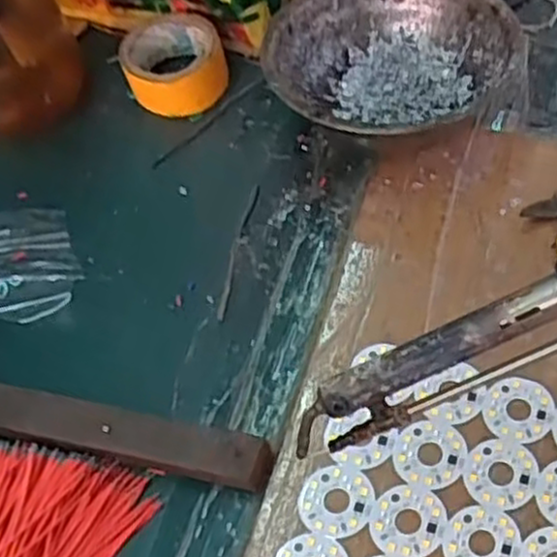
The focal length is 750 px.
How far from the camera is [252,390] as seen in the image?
0.341m

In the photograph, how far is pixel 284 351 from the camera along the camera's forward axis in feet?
1.146

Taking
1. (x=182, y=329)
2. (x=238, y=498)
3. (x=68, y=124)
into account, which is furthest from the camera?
(x=68, y=124)

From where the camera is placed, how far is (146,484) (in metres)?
0.321

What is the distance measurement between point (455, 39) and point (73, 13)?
0.754 feet

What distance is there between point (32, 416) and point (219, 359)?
3.19 inches

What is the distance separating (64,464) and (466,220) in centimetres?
21.7

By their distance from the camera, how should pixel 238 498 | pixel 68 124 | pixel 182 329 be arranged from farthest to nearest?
pixel 68 124, pixel 182 329, pixel 238 498

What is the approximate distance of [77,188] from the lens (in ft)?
1.413

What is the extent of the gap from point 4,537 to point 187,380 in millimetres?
97

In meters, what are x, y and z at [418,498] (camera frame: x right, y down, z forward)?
(0.056, 0.089, 0.289)

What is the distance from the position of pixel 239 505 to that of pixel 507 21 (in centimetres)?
27.5

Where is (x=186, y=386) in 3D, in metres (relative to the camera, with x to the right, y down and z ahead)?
(-0.041, 0.050, 0.347)

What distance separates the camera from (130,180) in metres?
0.431

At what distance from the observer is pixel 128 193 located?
1.396 ft

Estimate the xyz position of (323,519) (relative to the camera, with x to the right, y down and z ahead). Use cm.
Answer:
(1.7, 9.7, 29.2)

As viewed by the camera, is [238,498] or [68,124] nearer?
[238,498]

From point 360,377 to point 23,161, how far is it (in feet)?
0.928

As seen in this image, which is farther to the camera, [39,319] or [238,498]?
[39,319]

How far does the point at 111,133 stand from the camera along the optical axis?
458 millimetres

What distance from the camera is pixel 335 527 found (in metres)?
0.289

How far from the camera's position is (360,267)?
36.3cm
